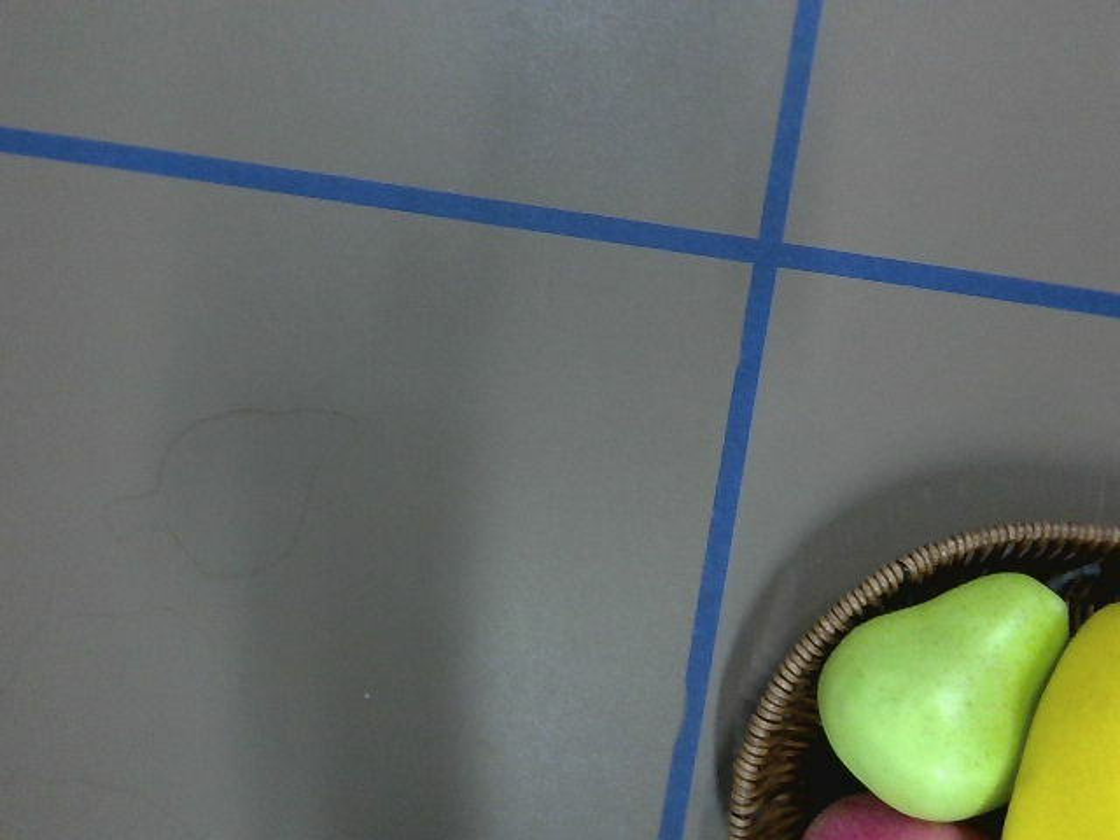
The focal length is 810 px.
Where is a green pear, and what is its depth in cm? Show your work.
Location: (928, 692)
Edge pixels: (889, 804), (971, 582)
Size in pixels = sqrt((971 - 889)^2 + (804 - 582)^2) = 237 px
Actual size: about 8.0 cm
Distance = focal length * actual size / size in pixels = 810 * 8.0 / 237 = 27.3 cm
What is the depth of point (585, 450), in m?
0.33
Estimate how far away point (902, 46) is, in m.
0.33
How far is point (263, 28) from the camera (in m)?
0.32
